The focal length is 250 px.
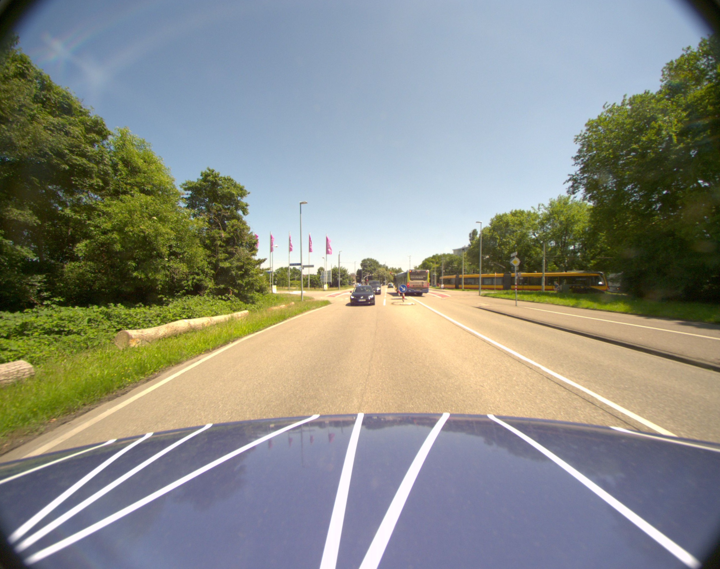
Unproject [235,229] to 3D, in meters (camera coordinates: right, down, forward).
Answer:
(-8.05, -3.68, 16.22)

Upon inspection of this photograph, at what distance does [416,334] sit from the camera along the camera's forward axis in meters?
8.12

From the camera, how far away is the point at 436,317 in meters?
11.8

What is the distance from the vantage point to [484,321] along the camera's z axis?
1116cm

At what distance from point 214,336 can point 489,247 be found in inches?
2574

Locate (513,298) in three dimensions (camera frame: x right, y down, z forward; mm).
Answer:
(12579, 953, 20919)

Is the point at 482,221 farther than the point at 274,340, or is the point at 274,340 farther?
the point at 482,221

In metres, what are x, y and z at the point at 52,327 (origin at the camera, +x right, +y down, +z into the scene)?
(-8.06, 1.04, 6.59)

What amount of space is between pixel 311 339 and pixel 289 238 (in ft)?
155

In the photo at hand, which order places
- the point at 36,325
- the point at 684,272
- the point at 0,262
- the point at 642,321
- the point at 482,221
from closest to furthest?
the point at 36,325 → the point at 0,262 → the point at 642,321 → the point at 684,272 → the point at 482,221

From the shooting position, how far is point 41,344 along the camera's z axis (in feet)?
19.8

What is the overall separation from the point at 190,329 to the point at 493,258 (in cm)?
6812

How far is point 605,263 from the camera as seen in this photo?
5019 cm

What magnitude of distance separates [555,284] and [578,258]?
10.8 m

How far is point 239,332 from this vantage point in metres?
7.48

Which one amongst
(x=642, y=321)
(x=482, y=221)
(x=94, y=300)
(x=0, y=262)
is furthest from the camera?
(x=482, y=221)

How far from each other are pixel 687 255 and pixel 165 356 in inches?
1103

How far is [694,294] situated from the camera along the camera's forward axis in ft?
62.2

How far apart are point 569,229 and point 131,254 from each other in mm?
62312

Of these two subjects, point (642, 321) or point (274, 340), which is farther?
point (642, 321)

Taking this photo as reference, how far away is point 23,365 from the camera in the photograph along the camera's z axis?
500cm

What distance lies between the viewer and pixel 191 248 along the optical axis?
12522 mm

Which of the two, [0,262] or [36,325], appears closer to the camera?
[36,325]
